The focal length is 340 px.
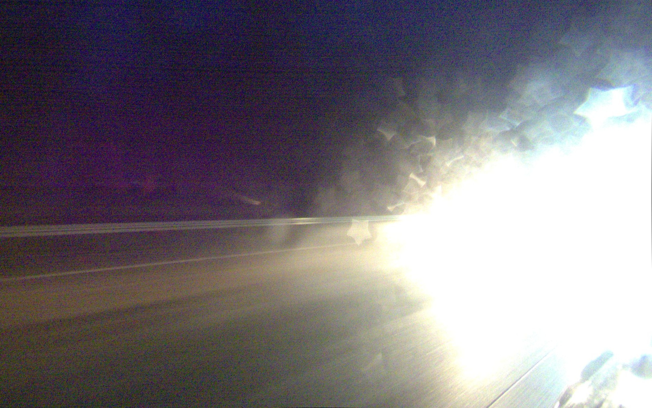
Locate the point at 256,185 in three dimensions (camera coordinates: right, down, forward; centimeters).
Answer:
(-447, -97, 2302)

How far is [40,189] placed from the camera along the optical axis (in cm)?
2168

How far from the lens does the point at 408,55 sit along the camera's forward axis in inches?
39.8

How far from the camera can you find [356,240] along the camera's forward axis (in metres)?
13.0

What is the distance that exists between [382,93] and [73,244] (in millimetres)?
13146

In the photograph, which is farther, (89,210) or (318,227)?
(318,227)

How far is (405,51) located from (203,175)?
1061 inches

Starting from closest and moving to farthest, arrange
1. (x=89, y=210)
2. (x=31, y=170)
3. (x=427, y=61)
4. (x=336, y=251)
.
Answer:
1. (x=427, y=61)
2. (x=336, y=251)
3. (x=89, y=210)
4. (x=31, y=170)

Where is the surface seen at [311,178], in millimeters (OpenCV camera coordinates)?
(-1181, -2444, 39680)

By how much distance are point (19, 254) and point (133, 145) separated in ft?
58.5

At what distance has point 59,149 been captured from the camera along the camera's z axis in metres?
17.9

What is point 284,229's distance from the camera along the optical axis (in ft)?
50.3

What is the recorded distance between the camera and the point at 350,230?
17.7m

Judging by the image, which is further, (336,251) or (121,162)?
(121,162)

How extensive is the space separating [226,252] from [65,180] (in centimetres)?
1390

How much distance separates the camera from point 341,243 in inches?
476

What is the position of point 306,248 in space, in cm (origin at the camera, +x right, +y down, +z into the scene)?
(-50, 150, 1104)

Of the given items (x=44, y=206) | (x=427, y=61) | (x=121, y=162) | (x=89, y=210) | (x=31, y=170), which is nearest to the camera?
(x=427, y=61)

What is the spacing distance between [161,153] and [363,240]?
2200 centimetres

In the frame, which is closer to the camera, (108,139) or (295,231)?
(295,231)

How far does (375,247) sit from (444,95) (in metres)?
10.4

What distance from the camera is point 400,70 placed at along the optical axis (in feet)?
3.80

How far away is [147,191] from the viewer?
2522 centimetres
